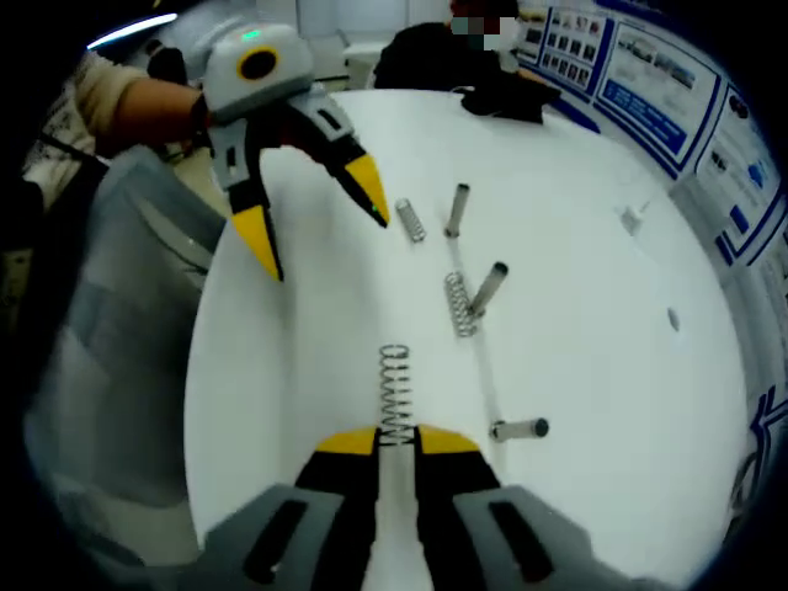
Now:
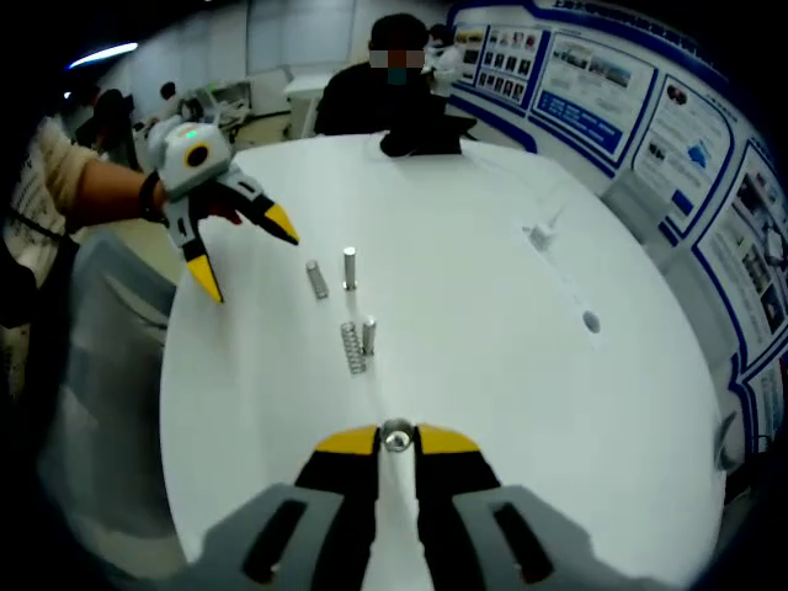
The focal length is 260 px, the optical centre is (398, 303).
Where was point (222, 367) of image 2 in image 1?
[278, 315]
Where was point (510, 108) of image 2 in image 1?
[575, 93]
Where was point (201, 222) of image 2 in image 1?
[265, 154]
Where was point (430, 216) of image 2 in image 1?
[527, 176]
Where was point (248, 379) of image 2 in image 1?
[314, 334]
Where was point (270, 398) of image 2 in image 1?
[343, 360]
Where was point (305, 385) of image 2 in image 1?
[395, 348]
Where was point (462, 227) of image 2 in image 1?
[559, 193]
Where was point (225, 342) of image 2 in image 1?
[286, 285]
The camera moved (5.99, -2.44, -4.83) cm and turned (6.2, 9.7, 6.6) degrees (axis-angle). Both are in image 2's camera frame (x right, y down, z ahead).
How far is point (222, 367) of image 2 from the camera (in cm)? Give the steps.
Match in image 1: (278, 315)
Lens distortion: too large to triangulate
Depth ≈ 22.2 cm
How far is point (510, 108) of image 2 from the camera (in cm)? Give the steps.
Match in image 1: (575, 93)
Lens distortion: too large to triangulate
Depth ≈ 209.6 cm
